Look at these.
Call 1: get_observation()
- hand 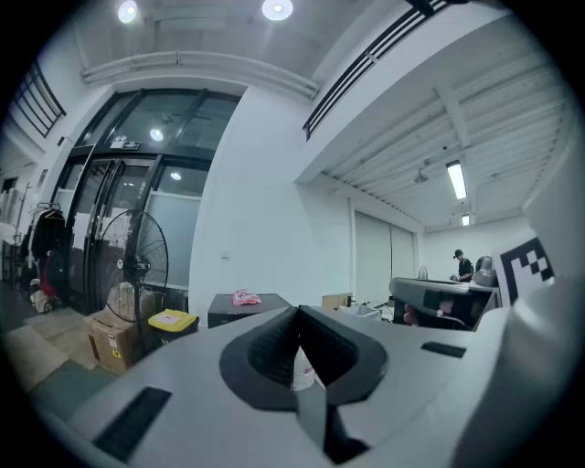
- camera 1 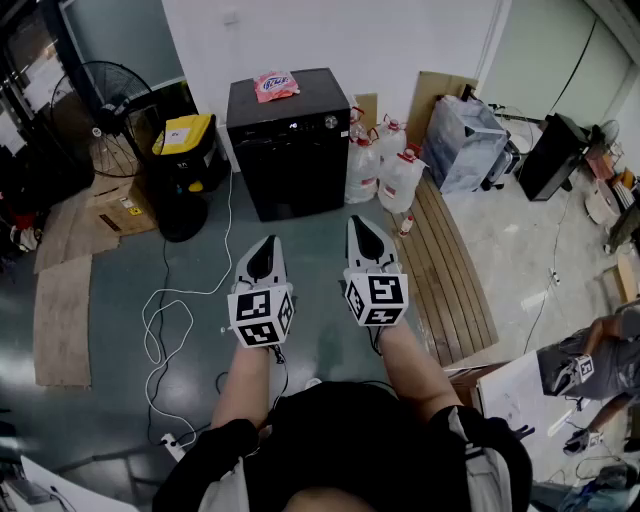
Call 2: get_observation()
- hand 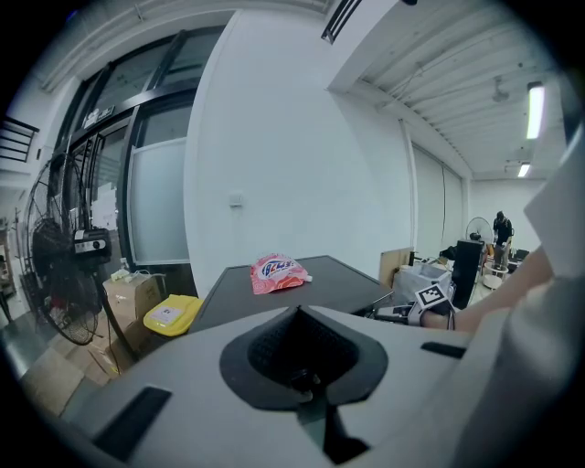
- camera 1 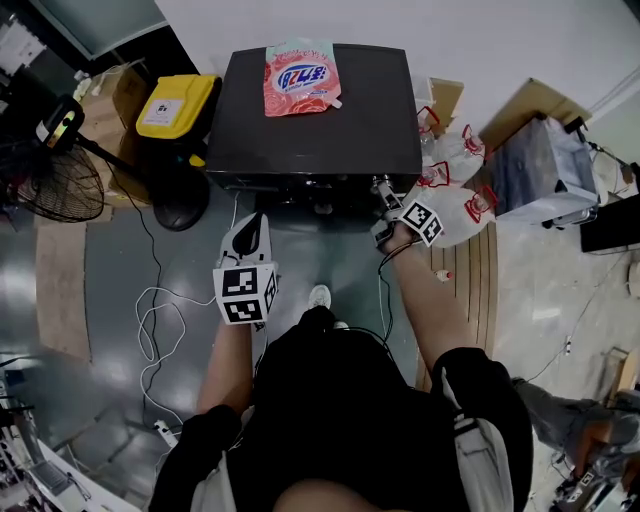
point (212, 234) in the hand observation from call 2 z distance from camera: 0.9 metres.
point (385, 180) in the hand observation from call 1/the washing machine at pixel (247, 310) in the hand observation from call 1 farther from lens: Point (385, 180) in the hand observation from call 1.
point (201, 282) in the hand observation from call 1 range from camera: 1.3 metres.
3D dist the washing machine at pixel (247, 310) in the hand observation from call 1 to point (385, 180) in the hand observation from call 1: 2.6 metres.
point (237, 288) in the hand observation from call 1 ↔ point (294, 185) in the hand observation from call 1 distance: 1.6 metres.
